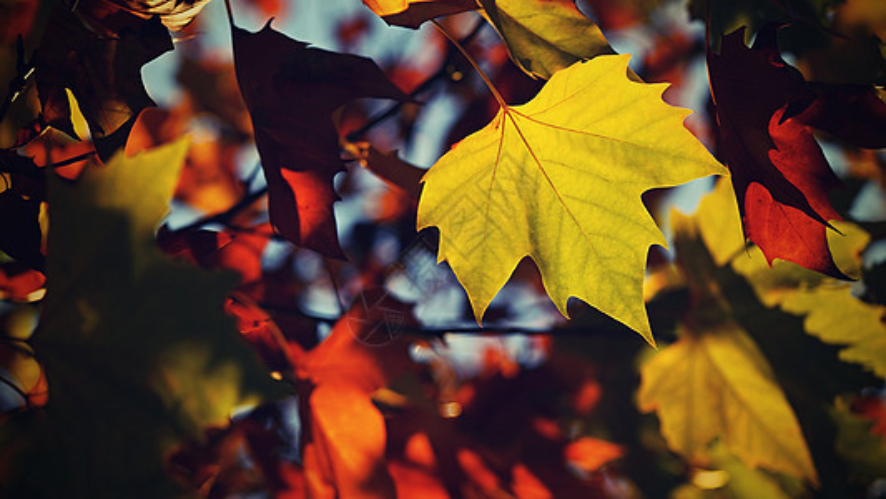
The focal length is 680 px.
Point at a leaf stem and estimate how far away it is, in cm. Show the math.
Pixel: (472, 64)
Edge pixels: (436, 20), (506, 108)
Size in the image = √((506 - 436)² + (108 - 20)²) = 112 px
True size ≈ 5.2 cm
Distance = focal length × true size / size in the image = 680 × 5.2 / 112 = 31.6 cm
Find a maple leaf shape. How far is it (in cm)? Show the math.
Pixel: (564, 188)
Edge pixels: (451, 265), (687, 112)
Size in the image = √((687 - 451)² + (265 - 112)²) = 281 px
True size ≈ 13.3 cm
Distance = focal length × true size / size in the image = 680 × 13.3 / 281 = 32.2 cm
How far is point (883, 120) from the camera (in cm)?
32.0
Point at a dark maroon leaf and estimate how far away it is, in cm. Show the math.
Pixel: (785, 145)
Edge pixels: (762, 29), (812, 268)
Size in the image = √((812 - 762)² + (268 - 29)²) = 244 px
True size ≈ 11.3 cm
Distance = focal length × true size / size in the image = 680 × 11.3 / 244 = 31.5 cm
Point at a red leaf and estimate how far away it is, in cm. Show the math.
Pixel: (301, 125)
Edge pixels: (291, 39), (311, 248)
Size in the image = √((311 - 291)² + (248 - 39)²) = 210 px
True size ≈ 10.5 cm
Distance = focal length × true size / size in the image = 680 × 10.5 / 210 = 34.0 cm
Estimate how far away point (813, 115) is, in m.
0.32
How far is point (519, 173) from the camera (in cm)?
33.3
